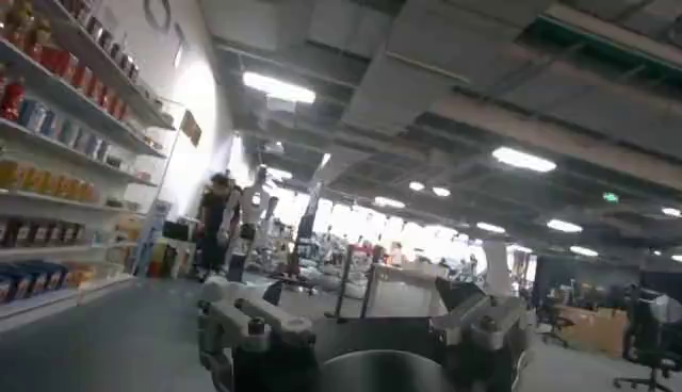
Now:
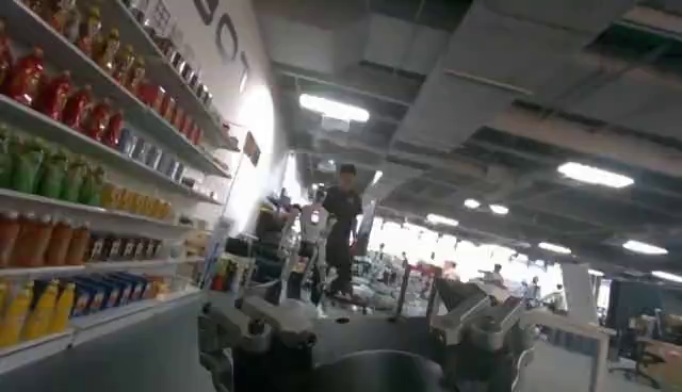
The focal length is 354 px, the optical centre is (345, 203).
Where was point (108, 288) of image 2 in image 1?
[16, 277]
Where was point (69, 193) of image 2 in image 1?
out of view
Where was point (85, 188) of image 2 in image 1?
out of view
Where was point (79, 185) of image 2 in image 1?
out of view
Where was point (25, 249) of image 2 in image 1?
out of view
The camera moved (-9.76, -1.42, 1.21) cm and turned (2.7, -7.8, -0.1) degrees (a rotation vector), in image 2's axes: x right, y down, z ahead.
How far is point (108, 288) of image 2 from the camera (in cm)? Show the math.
Same point in image 1: (16, 277)
Lens distortion: small
Without the rotation = (16, 277) rotated by (-2.7, 7.8, 0.1) degrees = (93, 285)
Shift in x = 93 - 108 = -15 px
Pixels from centre = 93 - 345 = -252 px
Depth = (focal length * move right - pixels from centre * move ahead) / shift = (354 * (-9.76) - (-252) * 1.21) / (-15) = (-3455.04 - (-304.92)) / (-15) = -3150.12 / (-15) = 210.0 cm
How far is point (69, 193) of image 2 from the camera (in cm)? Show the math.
Same point in image 1: out of view, so can't triangulate
Estimated depth: about 156.1 cm
